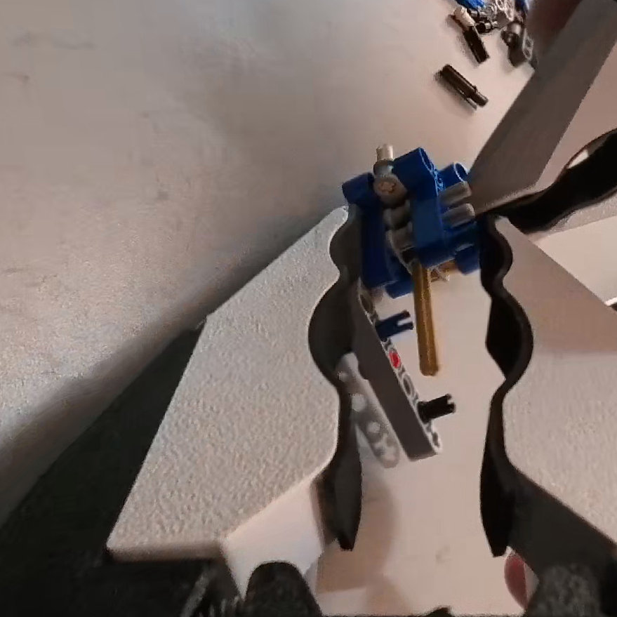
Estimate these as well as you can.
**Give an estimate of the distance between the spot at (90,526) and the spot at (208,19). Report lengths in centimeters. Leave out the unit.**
13.1

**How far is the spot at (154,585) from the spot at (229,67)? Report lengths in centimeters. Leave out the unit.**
13.0

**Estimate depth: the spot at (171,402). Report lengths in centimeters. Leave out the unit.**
8.7

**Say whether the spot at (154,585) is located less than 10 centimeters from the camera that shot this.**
Yes

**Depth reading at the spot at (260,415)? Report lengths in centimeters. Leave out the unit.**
8.2

